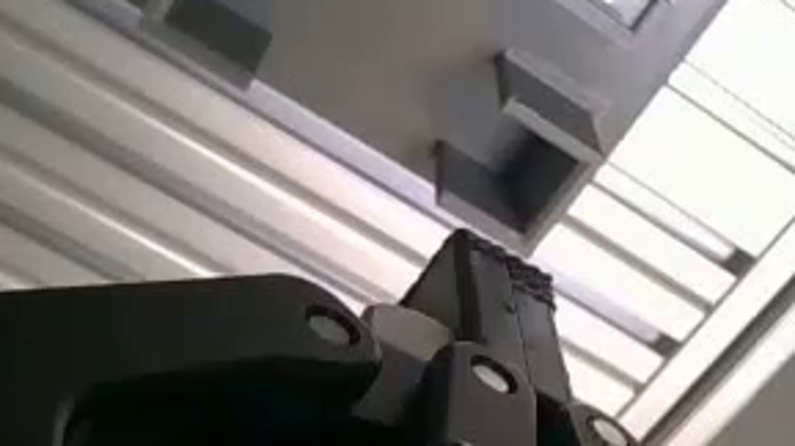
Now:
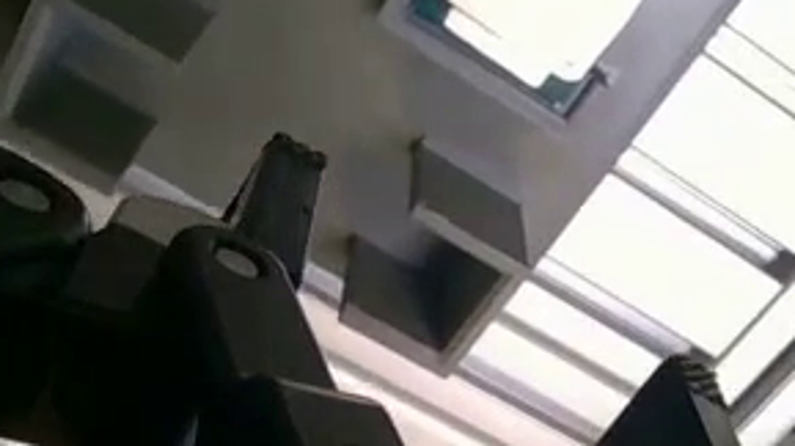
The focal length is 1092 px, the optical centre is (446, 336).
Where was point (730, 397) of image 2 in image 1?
[767, 297]
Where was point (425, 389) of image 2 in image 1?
hidden
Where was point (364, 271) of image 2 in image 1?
[453, 171]
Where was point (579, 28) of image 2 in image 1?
out of view
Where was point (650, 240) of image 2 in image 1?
[700, 148]
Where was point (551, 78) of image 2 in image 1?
out of view
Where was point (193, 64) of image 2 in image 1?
out of view
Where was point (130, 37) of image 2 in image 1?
out of view
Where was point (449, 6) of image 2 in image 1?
out of view
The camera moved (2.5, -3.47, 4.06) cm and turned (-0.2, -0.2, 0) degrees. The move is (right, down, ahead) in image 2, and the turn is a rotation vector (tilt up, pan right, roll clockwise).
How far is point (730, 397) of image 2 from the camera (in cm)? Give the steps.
Same point in image 1: (767, 297)
Lens distortion: small
Corrected for the turn = (767, 297) rotated by (0.2, 0.2, 0) degrees = (771, 293)
Disparity in y = 293 - 397 = -104 px
Pixels from centre = 293 - 336 = -43 px
Depth = (focal length × move down - pixels from centre × move ahead) / disparity = (1092 × (-3.47) - (-43) × 4.06) / (-104) = (-3789.24 - (-174.58)) / (-104) = -3614.66 / (-104) = 34.8 cm
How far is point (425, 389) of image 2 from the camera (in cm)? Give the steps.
Same point in image 1: hidden, so can't triangulate
Estimated depth ≈ 33.6 cm
